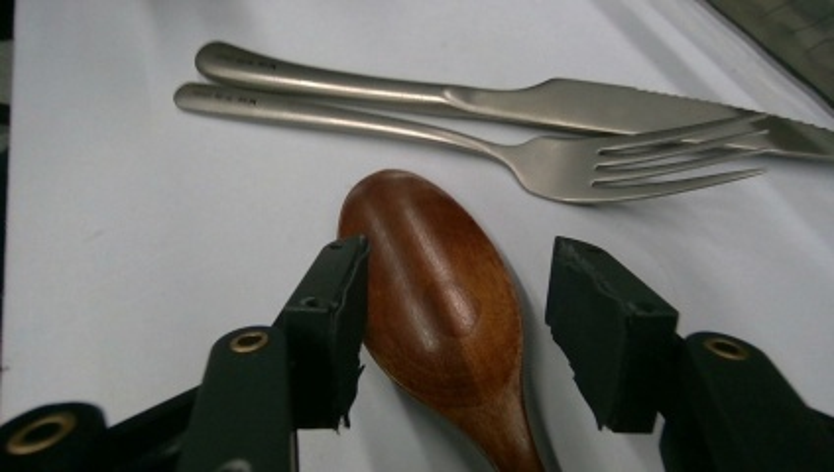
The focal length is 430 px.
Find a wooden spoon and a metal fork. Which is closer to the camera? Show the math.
Wooden spoon: pixel (443, 311), depth ≈ 10.4 cm
Metal fork: pixel (575, 172), depth ≈ 12.8 cm
Compare the depths: 10.4 < 12.8
Closer to the camera: wooden spoon
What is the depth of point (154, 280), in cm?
13.6
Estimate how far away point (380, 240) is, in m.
0.101
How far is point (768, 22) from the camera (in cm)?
13.5
